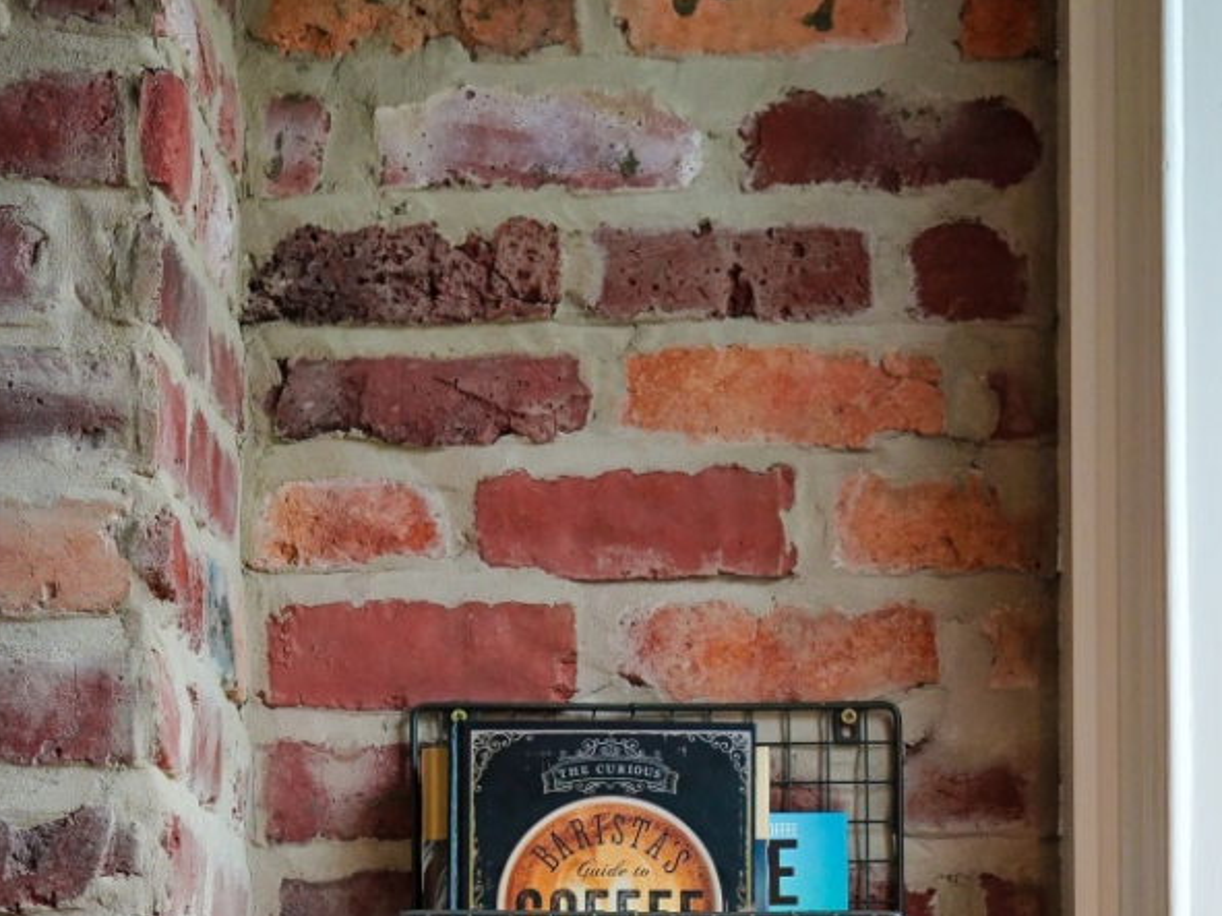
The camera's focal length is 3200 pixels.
**Question:** What's the camera depth reading for the weathered brick at (538, 141), in feet? Round it. Answer in a sentence.
**Answer:** Looking through the camera, the weathered brick at (538, 141) is about 7 ft away.

**Question:** Depth-wise, the orange brick at (784, 395) or the spot at pixel (46, 730): which comes first? Answer in a sentence.
**Answer:** The nearer to the camera, of the orange brick at (784, 395) and the spot at pixel (46, 730), is the spot at pixel (46, 730).

**Question:** how far apart the spot at pixel (23, 149) and the book at (608, 910)
In feet, please. Round it. Answer in a sentence.
**Answer:** A string stretched from the spot at pixel (23, 149) to the book at (608, 910) would measure 2 ft.

**Question:** How far is it from the weathered brick at (538, 141) over to the spot at pixel (46, 730), in feet? Round it. Answer in a sentence.
**Answer:** Measured point to point, the weathered brick at (538, 141) and the spot at pixel (46, 730) are 2 ft apart.

**Question:** Guess how far the book at (608, 910) is from the lens. In feet, please. Round it. Answer in a sentence.
**Answer:** The book at (608, 910) appears at a camera distance of 7 ft.

**Question:** What's the depth of the spot at pixel (23, 149) in this frame, in feet? Round it. Answer in a sentence.
**Answer:** Relative to the camera, the spot at pixel (23, 149) sits at a depth of 6 ft.

**Question:** Guess how far the spot at pixel (482, 234) is from the lens. In feet, please. Round it. Answer in a sentence.
**Answer:** The z-distance from the camera to the spot at pixel (482, 234) is 7 ft.

